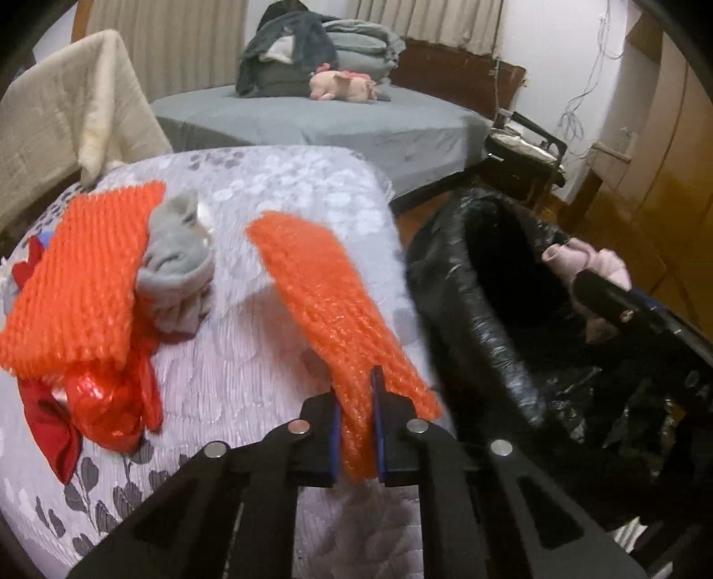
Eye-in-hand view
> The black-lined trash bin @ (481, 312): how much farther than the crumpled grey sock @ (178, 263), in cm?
2.5 centimetres
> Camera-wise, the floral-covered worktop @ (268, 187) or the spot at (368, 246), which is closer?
The spot at (368, 246)
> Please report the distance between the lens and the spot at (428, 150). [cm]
100.5 centimetres
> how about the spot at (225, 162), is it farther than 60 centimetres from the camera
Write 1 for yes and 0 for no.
0
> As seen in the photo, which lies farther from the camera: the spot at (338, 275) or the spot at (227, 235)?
The spot at (227, 235)
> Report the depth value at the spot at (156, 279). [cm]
10.4 centimetres
